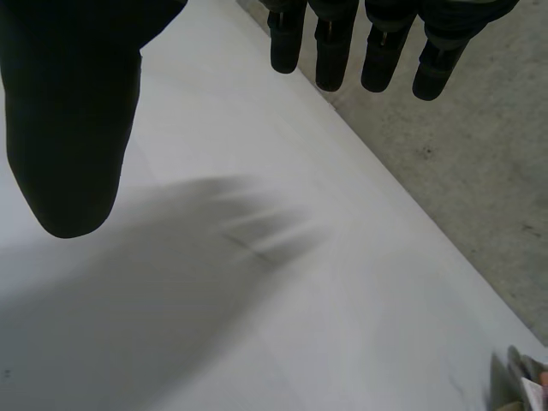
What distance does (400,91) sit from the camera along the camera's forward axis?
63.1 centimetres

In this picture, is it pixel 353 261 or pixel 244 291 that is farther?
pixel 353 261

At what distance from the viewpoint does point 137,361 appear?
0.433ft

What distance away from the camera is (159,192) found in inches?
7.97

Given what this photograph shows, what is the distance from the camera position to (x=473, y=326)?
395 mm

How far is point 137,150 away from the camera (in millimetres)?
214

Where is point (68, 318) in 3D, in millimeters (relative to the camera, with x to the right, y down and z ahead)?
(-77, 44, 126)

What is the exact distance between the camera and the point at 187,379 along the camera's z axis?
0.140 metres

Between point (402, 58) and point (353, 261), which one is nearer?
point (353, 261)

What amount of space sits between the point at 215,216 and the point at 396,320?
179 mm

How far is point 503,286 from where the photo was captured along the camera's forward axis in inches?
22.93

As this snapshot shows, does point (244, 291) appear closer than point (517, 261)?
Yes

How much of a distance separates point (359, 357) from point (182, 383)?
0.419 ft

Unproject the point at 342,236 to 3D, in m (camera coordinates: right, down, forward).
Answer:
(0.068, 0.032, 0.320)

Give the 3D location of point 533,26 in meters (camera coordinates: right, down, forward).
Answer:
(0.405, -0.272, 0.517)

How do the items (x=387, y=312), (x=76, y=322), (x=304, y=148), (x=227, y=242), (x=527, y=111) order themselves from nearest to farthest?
1. (x=76, y=322)
2. (x=227, y=242)
3. (x=387, y=312)
4. (x=304, y=148)
5. (x=527, y=111)

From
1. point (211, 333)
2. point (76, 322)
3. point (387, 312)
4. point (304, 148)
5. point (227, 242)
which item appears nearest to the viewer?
point (76, 322)

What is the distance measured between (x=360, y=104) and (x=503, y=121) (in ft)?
0.811

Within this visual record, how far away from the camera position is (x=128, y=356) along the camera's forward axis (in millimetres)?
131

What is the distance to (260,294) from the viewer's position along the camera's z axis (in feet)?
0.657

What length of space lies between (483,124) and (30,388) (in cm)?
66.4

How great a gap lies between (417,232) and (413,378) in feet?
0.981

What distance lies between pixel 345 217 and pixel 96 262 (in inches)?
10.25
